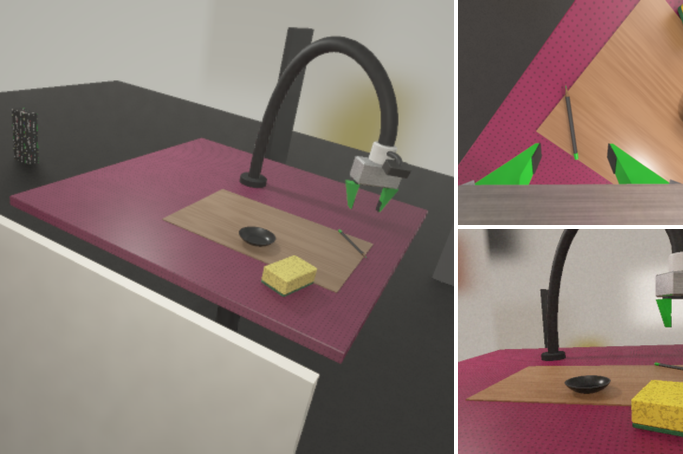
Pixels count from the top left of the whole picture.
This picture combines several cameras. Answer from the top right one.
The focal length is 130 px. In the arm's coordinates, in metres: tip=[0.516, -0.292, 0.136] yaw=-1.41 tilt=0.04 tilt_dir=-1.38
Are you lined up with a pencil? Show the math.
Pencil: at (571, 123)
Where the gripper would land: (572, 120)
Offset right in the picture ≈ -0.003 m
Offset up in the picture ≈ -0.008 m
Picture right, in the arm's axes = (cos(yaw), sin(yaw)) = (cos(-1.41), sin(-1.41)) = (0.160, -0.987)
Picture up, in the arm's axes = (-sin(yaw), cos(yaw)) = (0.987, 0.160)
Move = offset right × picture right + offset up × picture up = -0.003 × (0.160, -0.987) + (-0.008) × (0.987, 0.160) = (-0.008, 0.002) m
New position = tip + move = (0.516, -0.292) + (-0.008, 0.002) = (0.508, -0.290) m
Length of the move = √((-0.008)² + 0.002²) = 0.008 m
Lined up (within 0.02 m)? 0.008 < 0.02, so yes
